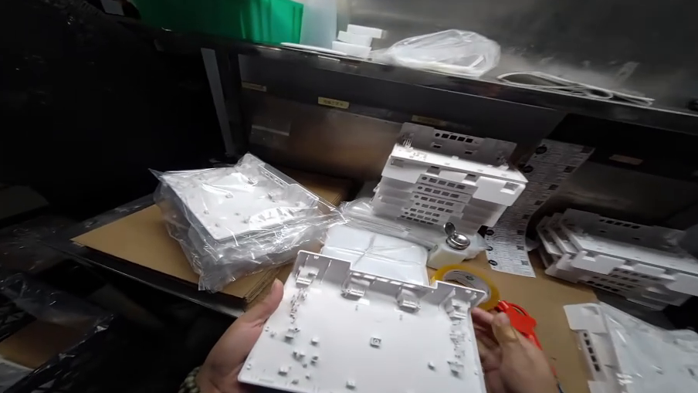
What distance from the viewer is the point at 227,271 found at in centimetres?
32.7

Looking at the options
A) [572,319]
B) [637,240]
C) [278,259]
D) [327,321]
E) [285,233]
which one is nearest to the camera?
[327,321]

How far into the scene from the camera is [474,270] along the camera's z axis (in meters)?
0.441

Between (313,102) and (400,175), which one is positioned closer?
(400,175)

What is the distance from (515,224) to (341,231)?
435 millimetres

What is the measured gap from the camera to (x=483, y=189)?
1.351ft

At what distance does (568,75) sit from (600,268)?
18.35 inches

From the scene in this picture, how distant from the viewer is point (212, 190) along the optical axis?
38.6cm

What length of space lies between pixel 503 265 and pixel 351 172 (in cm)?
52.8

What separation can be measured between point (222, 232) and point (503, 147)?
0.537 metres

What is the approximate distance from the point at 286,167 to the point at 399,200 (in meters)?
0.458

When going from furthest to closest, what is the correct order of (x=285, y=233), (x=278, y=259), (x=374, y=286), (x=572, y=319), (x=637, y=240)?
(x=637, y=240) > (x=572, y=319) > (x=278, y=259) > (x=285, y=233) > (x=374, y=286)

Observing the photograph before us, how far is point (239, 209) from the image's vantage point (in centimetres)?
35.4

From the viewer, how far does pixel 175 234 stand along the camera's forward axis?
1.130 feet

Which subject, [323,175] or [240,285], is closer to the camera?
[240,285]

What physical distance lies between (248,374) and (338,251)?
0.308m

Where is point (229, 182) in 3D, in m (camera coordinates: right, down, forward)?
(-0.206, -0.029, 0.418)

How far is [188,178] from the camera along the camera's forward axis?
408 mm

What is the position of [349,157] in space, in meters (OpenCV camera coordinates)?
(0.001, -0.156, 0.788)

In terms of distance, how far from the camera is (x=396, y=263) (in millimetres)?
466

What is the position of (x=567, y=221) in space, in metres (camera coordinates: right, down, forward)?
(0.506, 0.080, 0.562)

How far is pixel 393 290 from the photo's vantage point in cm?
27.7

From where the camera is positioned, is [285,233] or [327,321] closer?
[327,321]
